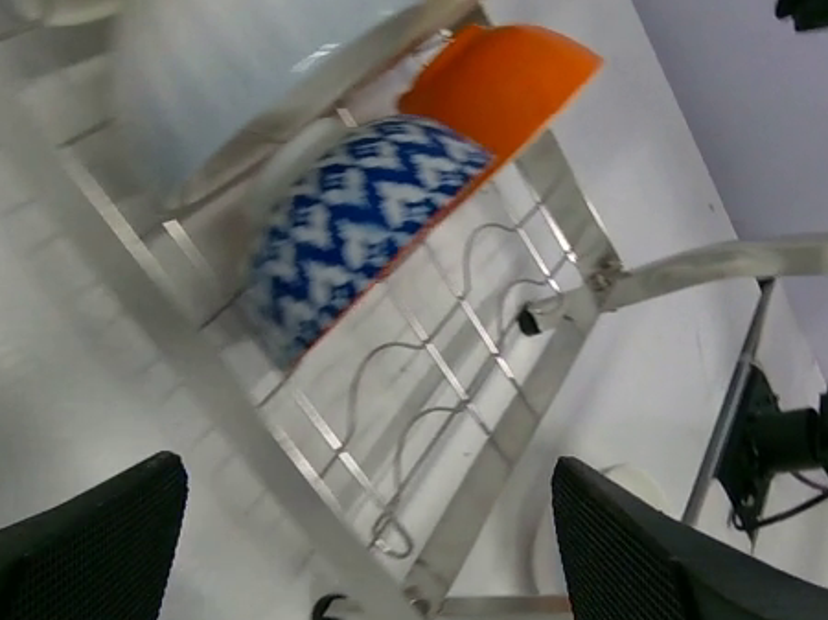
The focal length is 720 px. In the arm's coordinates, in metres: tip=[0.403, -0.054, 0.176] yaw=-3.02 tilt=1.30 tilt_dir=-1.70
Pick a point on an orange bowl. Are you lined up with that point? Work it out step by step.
Orange bowl: at (497, 85)
Spot straight below the gripper: (72, 532)
Gap right in the image ≈ 0.105 m
Gap up in the image ≈ 0.190 m
Image right, in the arm's axes = (cos(yaw), sin(yaw)) = (cos(-3.02), sin(-3.02)) = (-0.993, -0.121)
Image up, in the arm's axes = (-sin(yaw), cos(yaw)) = (0.121, -0.993)
Move = gap right * image right + gap up * image up = 0.105 * (-0.993, -0.121) + 0.190 * (0.121, -0.993) = (-0.081, -0.201) m
Target = tip + move = (0.403, -0.054) + (-0.081, -0.201) = (0.322, -0.255) m
Length of the move = sqrt((-0.081)^2 + (-0.201)^2) = 0.217 m
Lined up (within 0.02 m)? 0.217 >= 0.02, so no
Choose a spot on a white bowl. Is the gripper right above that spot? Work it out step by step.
White bowl: at (243, 34)
Spot straight below the gripper: (72, 532)
Gap right in the image ≈ -0.022 m, ignoring height (the point only appears right of the landing spot because of the viewpoint)
Gap up in the image ≈ 0.122 m
Image right, in the arm's axes = (cos(yaw), sin(yaw)) = (cos(-3.02), sin(-3.02)) = (-0.993, -0.121)
Image up, in the arm's axes = (-sin(yaw), cos(yaw)) = (0.121, -0.993)
Move = gap right * image right + gap up * image up = -0.022 * (-0.993, -0.121) + 0.122 * (0.121, -0.993) = (0.037, -0.118) m
Target = tip + move = (0.403, -0.054) + (0.037, -0.118) = (0.440, -0.172) m
Length of the move = sqrt(0.037^2 + (-0.118)^2) = 0.124 m
Lined up (within 0.02 m)? 0.124 >= 0.02, so no
